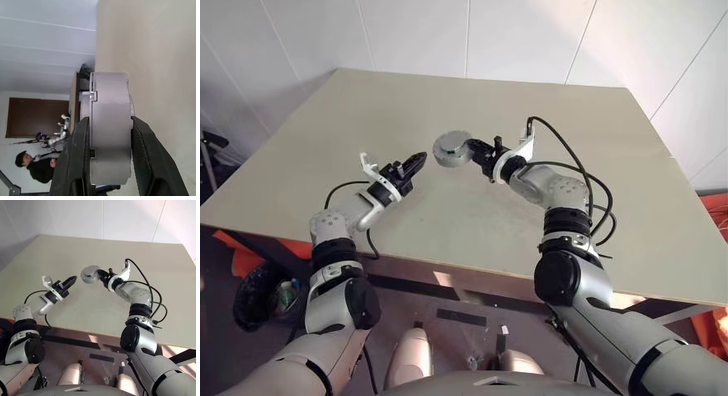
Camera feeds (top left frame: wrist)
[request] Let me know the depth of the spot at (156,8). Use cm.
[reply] 25.5 cm.
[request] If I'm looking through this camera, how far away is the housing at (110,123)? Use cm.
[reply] 9.0 cm.
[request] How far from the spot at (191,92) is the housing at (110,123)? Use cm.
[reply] 13.8 cm.
